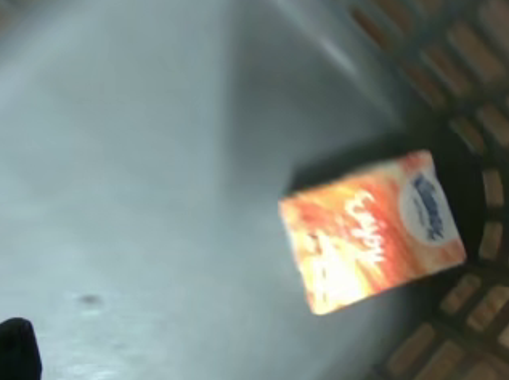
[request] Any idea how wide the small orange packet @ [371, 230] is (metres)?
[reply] 0.071 metres
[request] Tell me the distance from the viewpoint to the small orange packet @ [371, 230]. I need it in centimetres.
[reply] 22.5 centimetres
